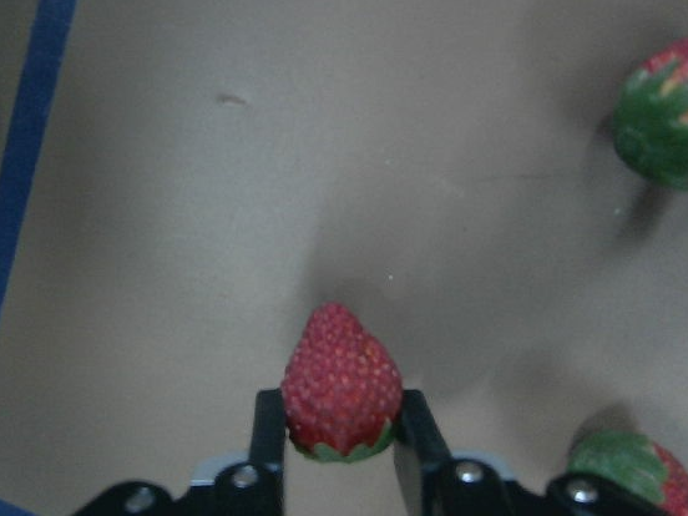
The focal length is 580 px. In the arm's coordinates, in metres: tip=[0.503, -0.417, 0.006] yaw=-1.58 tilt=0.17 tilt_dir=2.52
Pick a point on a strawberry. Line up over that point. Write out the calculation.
Strawberry: at (342, 382)
Going straight down, the gripper lands at: (341, 404)
Offset right in the image ≈ 0.001 m
Offset up in the image ≈ 0.024 m
Image right, in the arm's axes = (cos(yaw), sin(yaw)) = (cos(-1.58), sin(-1.58)) = (-0.009, -1.000)
Image up, in the arm's axes = (-sin(yaw), cos(yaw)) = (1.000, -0.009)
Move = offset right × image right + offset up × image up = 0.001 × (-0.009, -1.000) + 0.024 × (1.000, -0.009) = (0.024, -0.001) m
Target = tip + move = (0.503, -0.417) + (0.024, -0.001) = (0.527, -0.418) m
Length of the move = √(0.024² + (-0.001)²) = 0.024 m
Lined up to begin with (within 0.02 m)? 0.024 ≥ 0.02, so no
